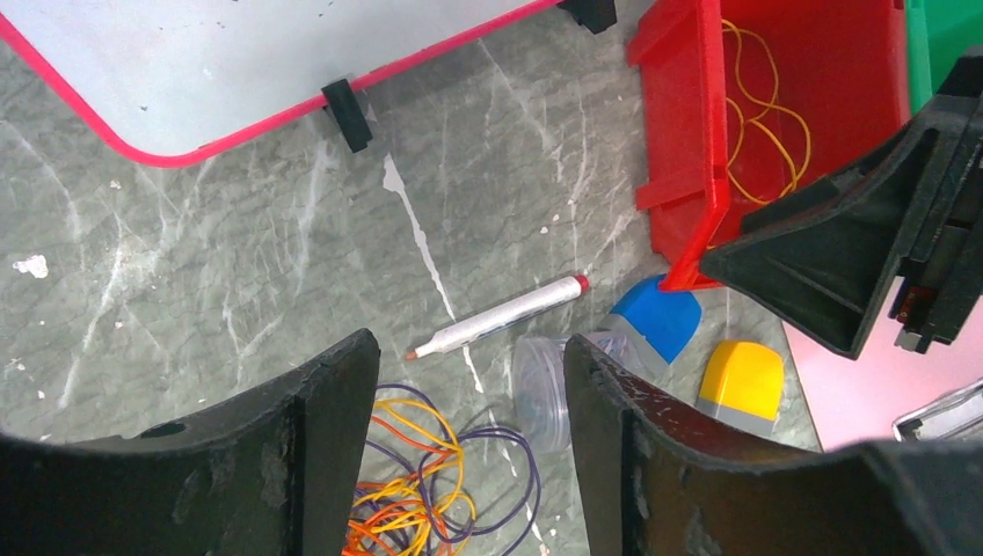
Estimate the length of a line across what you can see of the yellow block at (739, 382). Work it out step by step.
Physical size ≈ 4.7 cm
Endpoints: (704, 371), (781, 397)
Apparent size = √((781 - 704)² + (397 - 371)²) = 81 px
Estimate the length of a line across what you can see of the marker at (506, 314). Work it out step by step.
Physical size ≈ 11.1 cm
Endpoints: (406, 356), (588, 280)
Apparent size = √((588 - 406)² + (356 - 280)²) = 197 px
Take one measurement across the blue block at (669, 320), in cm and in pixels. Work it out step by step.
Physical size ≈ 4.5 cm
Endpoints: (632, 287), (690, 338)
Apparent size = √((690 - 632)² + (338 - 287)²) = 77 px
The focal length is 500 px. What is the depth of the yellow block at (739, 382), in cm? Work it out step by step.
Depth = focal length · physical size / apparent size = 500 · 4.7 / 81 = 29.0 cm
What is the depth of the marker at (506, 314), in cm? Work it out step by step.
Depth = focal length · physical size / apparent size = 500 · 11.1 / 197 = 28.2 cm
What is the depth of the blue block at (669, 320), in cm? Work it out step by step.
Depth = focal length · physical size / apparent size = 500 · 4.5 / 77 = 29.2 cm
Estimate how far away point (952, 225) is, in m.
0.178
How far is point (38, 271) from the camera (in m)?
0.241
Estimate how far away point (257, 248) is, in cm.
26.2
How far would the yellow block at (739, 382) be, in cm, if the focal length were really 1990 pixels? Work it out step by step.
Depth = focal length · physical size / apparent size = 1990 · 4.7 / 81 = 115.5 cm
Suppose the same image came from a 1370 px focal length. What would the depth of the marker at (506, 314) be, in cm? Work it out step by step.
Depth = focal length · physical size / apparent size = 1370 · 11.1 / 197 = 77.2 cm
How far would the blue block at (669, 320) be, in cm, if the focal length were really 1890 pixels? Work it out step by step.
Depth = focal length · physical size / apparent size = 1890 · 4.5 / 77 = 110.5 cm
